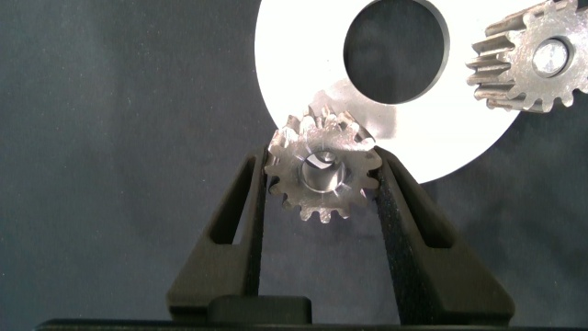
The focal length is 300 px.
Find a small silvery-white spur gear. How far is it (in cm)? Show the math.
Pixel: (323, 155)
Edges: (283, 127), (362, 205)
Span in pixels = √((362 - 283)² + (205 - 127)²) = 111 px
Real span ≈ 4.1 cm
Depth = focal length × real span / span in pixels = 300 × 4.1 / 111 = 11.1 cm
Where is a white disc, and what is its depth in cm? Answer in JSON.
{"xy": [437, 129], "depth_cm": 15.3}
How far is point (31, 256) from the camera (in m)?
0.195
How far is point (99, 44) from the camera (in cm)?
15.8
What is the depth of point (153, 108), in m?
0.165
